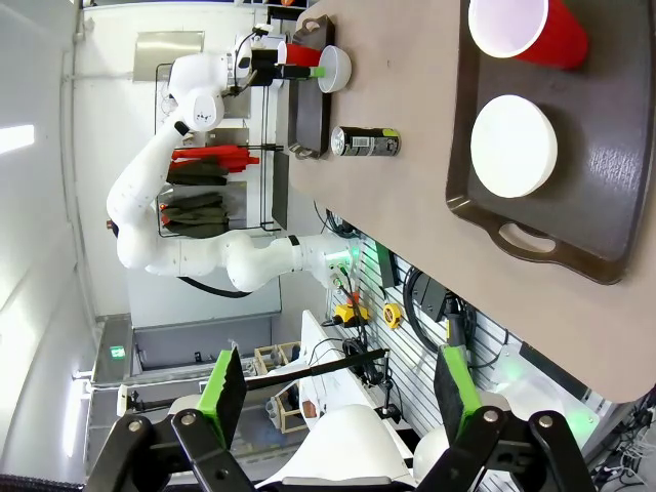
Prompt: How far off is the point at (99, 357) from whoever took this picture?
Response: 153.4 inches, roughly.

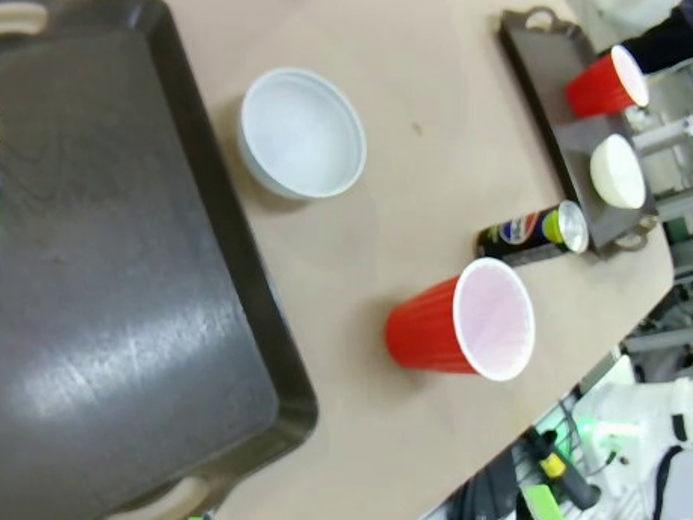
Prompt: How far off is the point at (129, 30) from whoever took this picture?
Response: 16.4 inches, roughly.

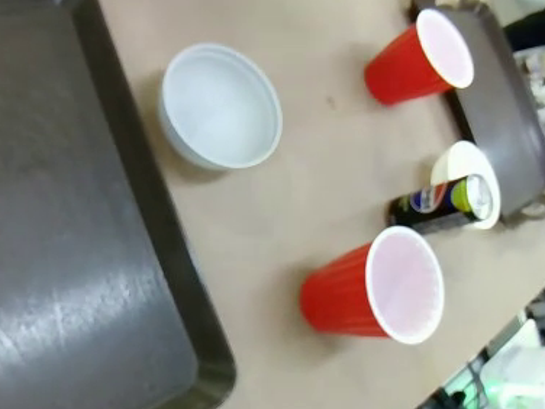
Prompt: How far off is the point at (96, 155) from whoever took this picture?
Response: 16.6 inches, roughly.

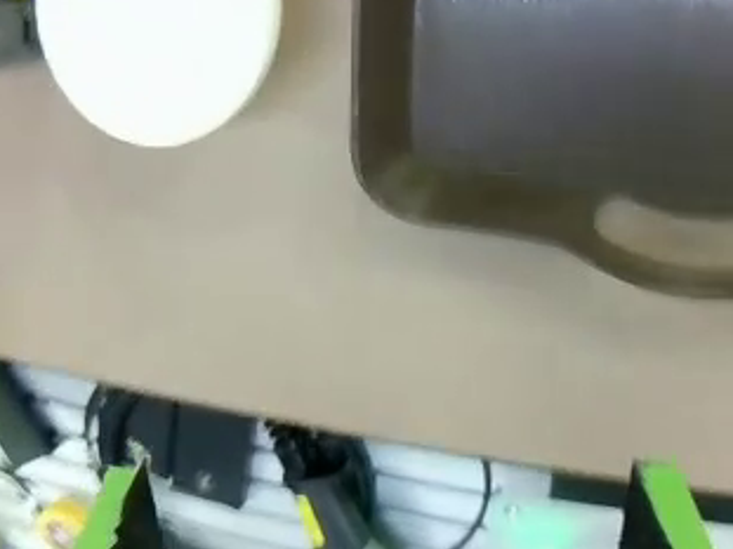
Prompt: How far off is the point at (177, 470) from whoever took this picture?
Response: 25.5 inches, roughly.

